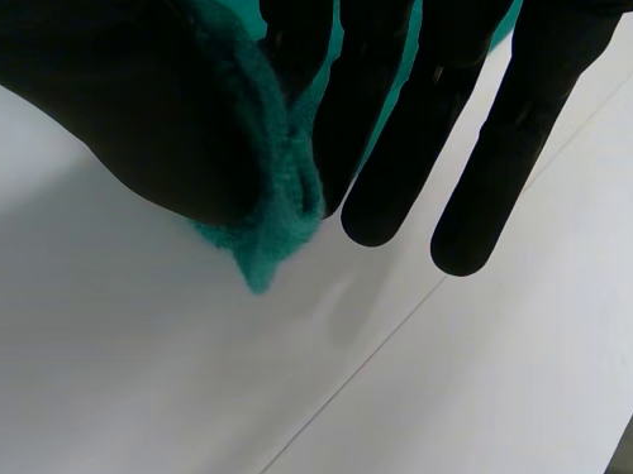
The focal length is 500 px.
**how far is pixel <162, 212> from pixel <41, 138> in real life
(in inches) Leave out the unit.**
1.8

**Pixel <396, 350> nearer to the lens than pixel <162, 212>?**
No

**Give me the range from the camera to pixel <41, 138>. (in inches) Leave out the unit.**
6.3

